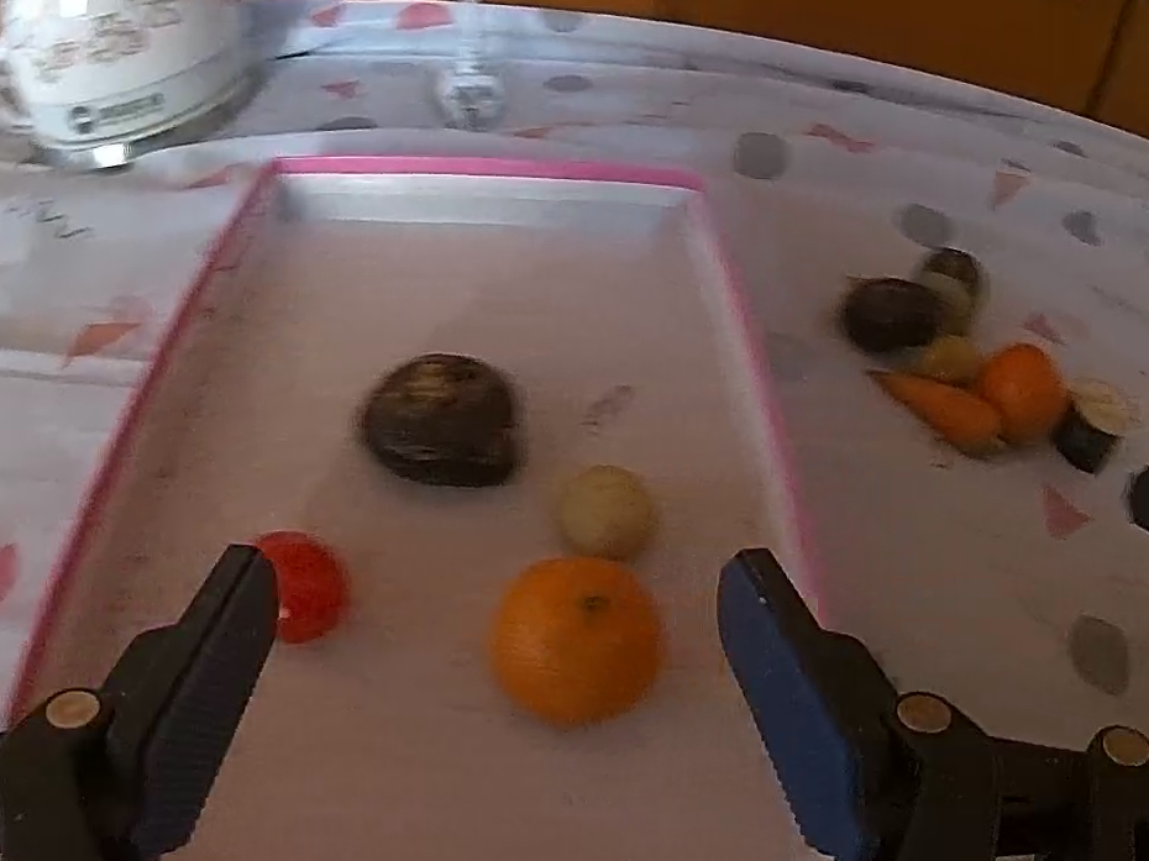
Carrying the dark brown fruit @ [436, 419] to the carrot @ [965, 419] means a horizontal move to the right in the frame.
In this photo, the way the pink-rimmed tray @ [409, 854] must go, left or right, to reach the carrot is right.
toward the carrot, the camera-relative depth direction for the pink-rimmed tray @ [409, 854]: farther
